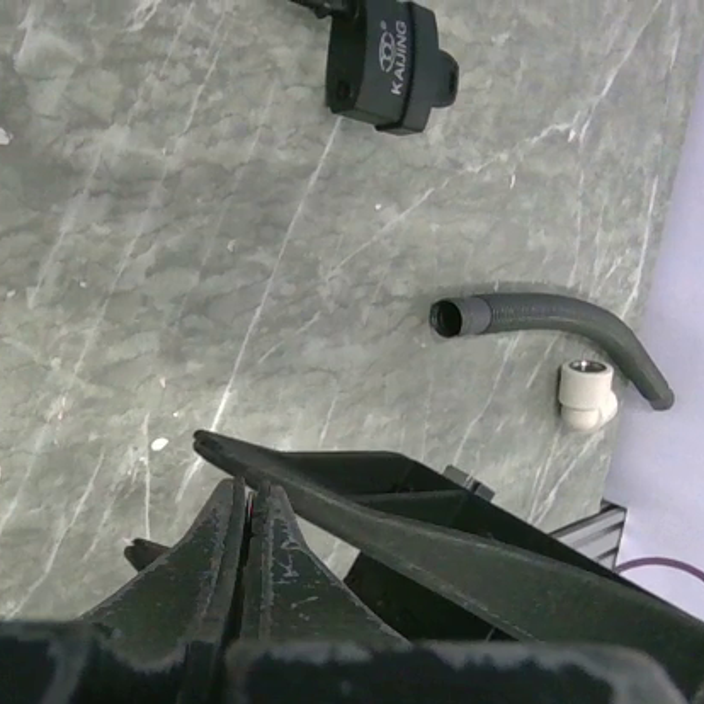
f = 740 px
**Is the breadth of the white fitting smaller than 9 centimetres?**
yes

**Which one is closer to the lens, the white fitting or the black tube, in this image?**
black tube

